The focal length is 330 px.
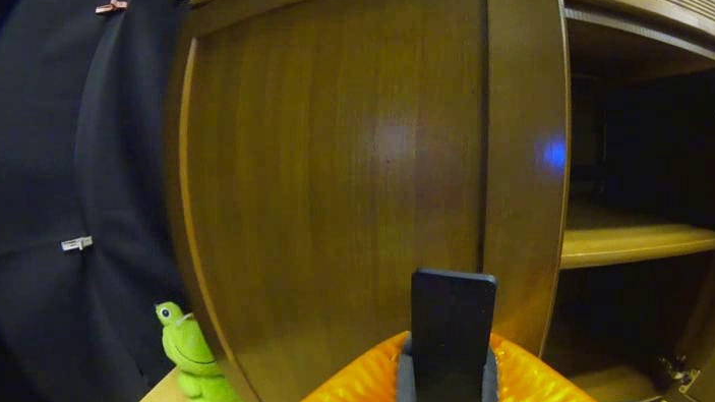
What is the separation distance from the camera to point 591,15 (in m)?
0.158

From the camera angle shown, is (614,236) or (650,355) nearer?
(614,236)

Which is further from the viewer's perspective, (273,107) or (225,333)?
(225,333)

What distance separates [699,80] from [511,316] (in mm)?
388

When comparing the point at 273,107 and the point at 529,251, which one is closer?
the point at 529,251

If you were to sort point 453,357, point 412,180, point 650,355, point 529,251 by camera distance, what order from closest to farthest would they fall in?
1. point 453,357
2. point 529,251
3. point 412,180
4. point 650,355

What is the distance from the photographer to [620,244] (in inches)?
8.65

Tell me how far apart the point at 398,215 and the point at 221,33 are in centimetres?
19.0

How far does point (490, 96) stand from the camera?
0.394ft

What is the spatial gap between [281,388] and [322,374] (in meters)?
0.075

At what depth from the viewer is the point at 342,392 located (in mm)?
93

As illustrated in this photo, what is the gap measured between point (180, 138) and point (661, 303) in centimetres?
59.9

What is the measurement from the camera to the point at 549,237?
119 mm

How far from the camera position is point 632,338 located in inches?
13.53

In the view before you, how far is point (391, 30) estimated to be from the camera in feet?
0.442

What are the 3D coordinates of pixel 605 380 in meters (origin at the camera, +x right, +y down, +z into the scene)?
(0.354, 0.331, 0.320)

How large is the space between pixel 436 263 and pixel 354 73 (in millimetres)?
113

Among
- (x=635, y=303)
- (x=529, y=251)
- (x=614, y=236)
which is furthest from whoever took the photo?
(x=635, y=303)

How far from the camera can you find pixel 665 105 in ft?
0.881

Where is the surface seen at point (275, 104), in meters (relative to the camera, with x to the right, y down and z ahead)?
(-0.050, -0.061, 0.176)

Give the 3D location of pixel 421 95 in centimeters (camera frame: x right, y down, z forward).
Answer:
(2.7, -5.4, 13.6)

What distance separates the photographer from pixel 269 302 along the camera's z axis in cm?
21.8

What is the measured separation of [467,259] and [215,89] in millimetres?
201
